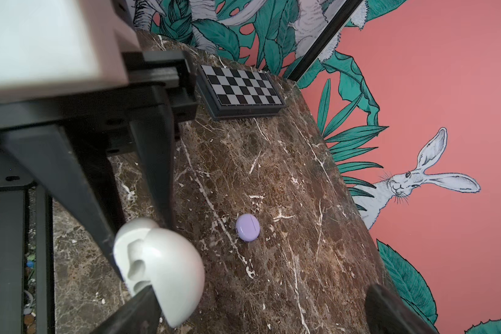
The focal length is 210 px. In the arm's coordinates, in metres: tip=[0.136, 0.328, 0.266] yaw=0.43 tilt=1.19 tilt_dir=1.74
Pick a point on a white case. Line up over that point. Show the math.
White case: at (161, 273)
Going straight down, the gripper lands at: (156, 324)
Offset right in the image ≈ -0.044 m (measured parallel to the ground, though from here the point appears right of the landing spot)
Offset up in the image ≈ 0.006 m
Image right, in the arm's axes = (cos(yaw), sin(yaw)) = (cos(0.43), sin(0.43)) = (0.909, 0.417)
Image up, in the arm's axes = (-sin(yaw), cos(yaw)) = (-0.417, 0.909)
Move = offset right × image right + offset up × image up = -0.044 × (0.909, 0.417) + 0.006 × (-0.417, 0.909) = (-0.042, -0.013) m
New position = tip + move = (0.136, 0.328) + (-0.042, -0.013) = (0.094, 0.315) m
Length of the move = √((-0.042)² + (-0.013)²) = 0.044 m
Lined up before moving (within 0.02 m)? 0.044 ≥ 0.02, so no
